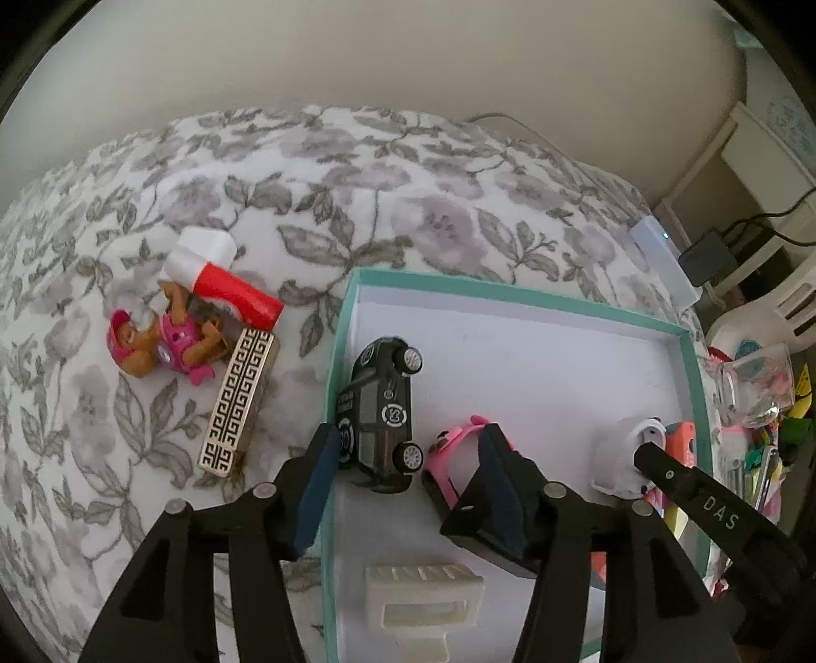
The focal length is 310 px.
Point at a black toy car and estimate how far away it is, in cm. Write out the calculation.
Location: (372, 410)
Endpoints: (335, 415), (410, 414)
Apparent size = √((410 − 335)² + (415 − 414)²) = 75 px
Real size ≈ 3.3 cm
Distance = focal length × real size / apparent size = 310 × 3.3 / 75 = 13.6 cm
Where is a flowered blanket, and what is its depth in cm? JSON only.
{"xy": [319, 194], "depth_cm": 20.8}
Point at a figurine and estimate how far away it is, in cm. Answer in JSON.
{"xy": [171, 339], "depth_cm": 13.6}
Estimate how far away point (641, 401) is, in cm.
19.5
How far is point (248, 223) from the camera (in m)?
0.199
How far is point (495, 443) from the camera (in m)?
0.101
